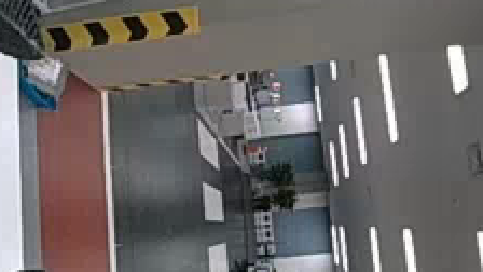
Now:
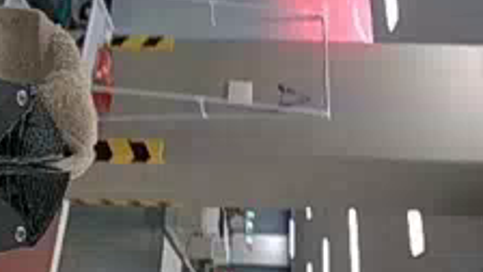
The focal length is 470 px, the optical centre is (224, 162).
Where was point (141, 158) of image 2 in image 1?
[177, 30]
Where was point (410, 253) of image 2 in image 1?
[453, 92]
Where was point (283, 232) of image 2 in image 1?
[309, 98]
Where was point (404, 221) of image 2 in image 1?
[444, 60]
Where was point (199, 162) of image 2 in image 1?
[238, 24]
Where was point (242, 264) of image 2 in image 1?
[273, 136]
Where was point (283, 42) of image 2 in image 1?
out of view
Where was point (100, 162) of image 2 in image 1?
[134, 42]
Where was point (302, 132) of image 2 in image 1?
out of view
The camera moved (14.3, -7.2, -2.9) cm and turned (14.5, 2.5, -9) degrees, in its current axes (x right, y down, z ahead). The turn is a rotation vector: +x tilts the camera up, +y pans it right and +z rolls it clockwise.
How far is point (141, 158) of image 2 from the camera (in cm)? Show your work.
In image 1: (177, 30)
Lens distortion: small
With the camera's turn undone = (177, 30) rotated by (-14.5, -2.5, 9) degrees = (170, 144)
Parallax in x = 170 - 141 = 29 px
Pixels from centre = 170 - 224 = -54 px
Depth = (focal length * move right - pixels from centre * move ahead) / parallax = (470 * 14.3 - (-54) * (-2.9)) / 29 = (6721 - 156.6) / 29 = 6564.4 / 29 = 226.4 cm
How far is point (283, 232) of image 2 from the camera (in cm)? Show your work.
In image 1: (309, 98)
Lens distortion: small
With the camera's turn undone = (309, 98) rotated by (-14.5, -2.5, 9) degrees = (288, 230)
Parallax in x = 288 - 283 = 5 px, too small to triangulate
Depth by eye ~ 1506.6 cm
